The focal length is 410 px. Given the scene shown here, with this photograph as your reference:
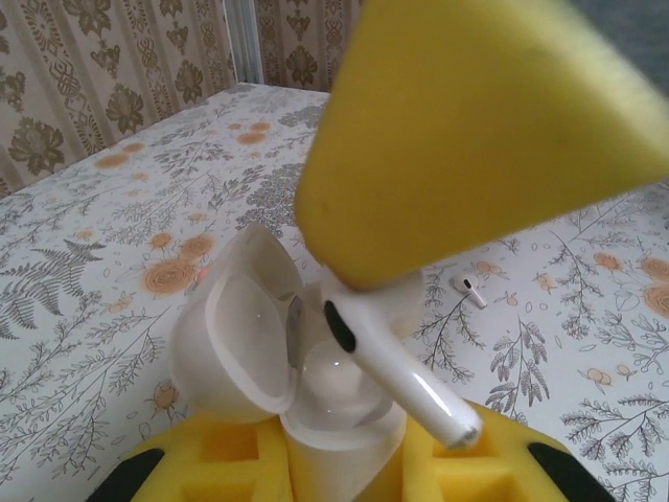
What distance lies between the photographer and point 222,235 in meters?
0.389

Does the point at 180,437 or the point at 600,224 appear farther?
the point at 600,224

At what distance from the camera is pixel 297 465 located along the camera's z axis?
2.48 inches

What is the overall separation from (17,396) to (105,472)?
0.091 metres

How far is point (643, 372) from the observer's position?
10.26 inches

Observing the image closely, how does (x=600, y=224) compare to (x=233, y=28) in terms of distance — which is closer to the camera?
(x=600, y=224)

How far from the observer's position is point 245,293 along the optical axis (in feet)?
0.241

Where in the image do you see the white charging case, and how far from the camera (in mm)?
[335,417], 65 mm

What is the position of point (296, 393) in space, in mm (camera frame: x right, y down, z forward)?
(-7, 23, 67)

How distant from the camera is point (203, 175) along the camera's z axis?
0.486 metres

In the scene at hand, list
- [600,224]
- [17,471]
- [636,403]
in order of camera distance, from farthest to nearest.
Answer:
[600,224] > [636,403] > [17,471]

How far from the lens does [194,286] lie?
1.100 feet

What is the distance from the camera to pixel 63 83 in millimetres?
523

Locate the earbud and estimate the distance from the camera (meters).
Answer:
(401, 370), 0.052 meters

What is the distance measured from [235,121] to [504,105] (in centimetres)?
63.3

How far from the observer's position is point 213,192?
45.4 cm

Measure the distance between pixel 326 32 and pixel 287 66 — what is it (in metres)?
0.110

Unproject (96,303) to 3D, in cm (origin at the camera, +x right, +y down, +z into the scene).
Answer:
(-19.3, 4.2, 32.2)

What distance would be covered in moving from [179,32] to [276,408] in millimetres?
759
